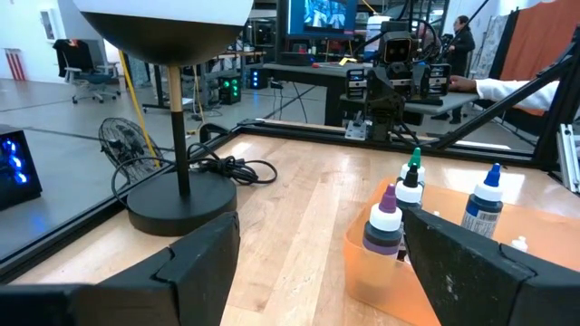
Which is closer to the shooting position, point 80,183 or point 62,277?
point 62,277

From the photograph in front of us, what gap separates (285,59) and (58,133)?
293.2cm

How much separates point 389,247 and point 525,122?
12.884 ft

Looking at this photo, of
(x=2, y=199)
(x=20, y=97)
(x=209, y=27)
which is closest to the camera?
(x=209, y=27)

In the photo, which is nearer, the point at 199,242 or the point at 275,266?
the point at 199,242

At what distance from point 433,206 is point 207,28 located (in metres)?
0.353

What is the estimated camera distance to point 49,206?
1771mm

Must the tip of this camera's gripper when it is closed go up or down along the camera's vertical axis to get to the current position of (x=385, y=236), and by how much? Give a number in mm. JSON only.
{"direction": "down", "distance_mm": 44}

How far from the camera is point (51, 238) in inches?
13.02

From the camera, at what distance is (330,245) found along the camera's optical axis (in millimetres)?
364

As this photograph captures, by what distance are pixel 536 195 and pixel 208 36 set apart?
591 millimetres

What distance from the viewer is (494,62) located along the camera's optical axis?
3.799 metres

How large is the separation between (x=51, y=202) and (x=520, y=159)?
7.679ft

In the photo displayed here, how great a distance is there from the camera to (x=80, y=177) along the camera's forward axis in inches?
83.97

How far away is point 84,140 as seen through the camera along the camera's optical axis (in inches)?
112.13

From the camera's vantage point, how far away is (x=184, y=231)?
37.4 centimetres

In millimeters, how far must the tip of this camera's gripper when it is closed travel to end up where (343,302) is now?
212

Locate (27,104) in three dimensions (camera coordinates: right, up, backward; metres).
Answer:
(-3.464, 0.802, -3.797)

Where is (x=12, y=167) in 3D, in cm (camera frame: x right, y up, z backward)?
(-171.9, -0.8, -178.1)

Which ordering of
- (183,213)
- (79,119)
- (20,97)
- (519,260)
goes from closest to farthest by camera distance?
1. (519,260)
2. (183,213)
3. (79,119)
4. (20,97)

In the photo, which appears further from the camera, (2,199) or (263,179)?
(2,199)

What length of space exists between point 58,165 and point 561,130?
295.8 cm

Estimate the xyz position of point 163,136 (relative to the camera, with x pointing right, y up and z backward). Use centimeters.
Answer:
(-128.4, 29.4, -291.3)

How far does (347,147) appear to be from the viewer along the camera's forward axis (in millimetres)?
715

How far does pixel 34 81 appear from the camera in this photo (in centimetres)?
481.9

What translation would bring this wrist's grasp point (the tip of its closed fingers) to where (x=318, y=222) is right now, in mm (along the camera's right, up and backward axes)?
(26, -60, -303)

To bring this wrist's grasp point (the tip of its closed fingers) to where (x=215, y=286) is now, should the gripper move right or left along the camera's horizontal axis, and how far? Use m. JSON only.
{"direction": "left", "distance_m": 0.032}
